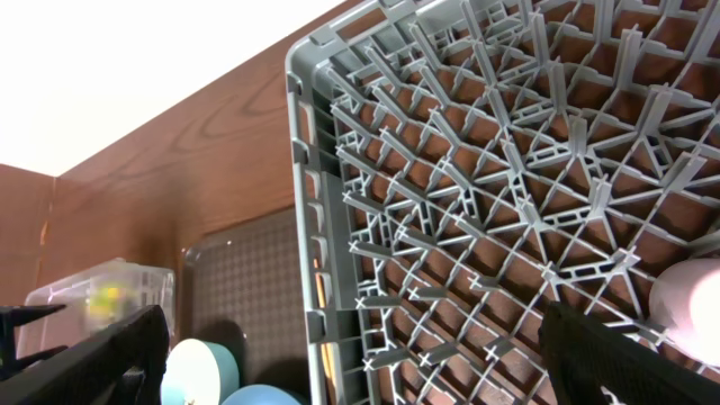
the spot at [577, 172] observed depth ... 34.0cm
depth to the spot at [702, 200] ... 28.9cm
the spot at [34, 326] vs the spot at [520, 28] nearer camera ... the spot at [520, 28]
sensor-to-spot at [116, 71] distance ... 65.8cm
depth to the spot at [420, 194] ... 40.9cm
the spot at [378, 299] distance from viewpoint ... 38.5cm
